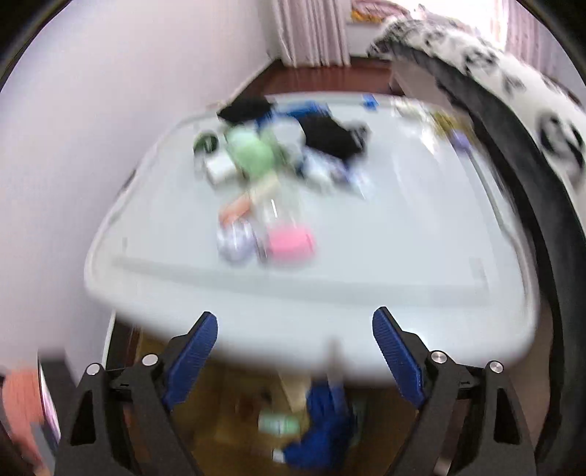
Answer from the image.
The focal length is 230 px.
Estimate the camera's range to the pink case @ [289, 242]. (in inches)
8.1 inches.

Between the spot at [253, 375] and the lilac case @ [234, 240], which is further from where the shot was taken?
The spot at [253, 375].

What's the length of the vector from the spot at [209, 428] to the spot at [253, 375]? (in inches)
6.6 inches.

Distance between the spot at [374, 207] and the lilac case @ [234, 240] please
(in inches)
5.9 inches.

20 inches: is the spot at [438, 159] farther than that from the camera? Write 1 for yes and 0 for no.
0

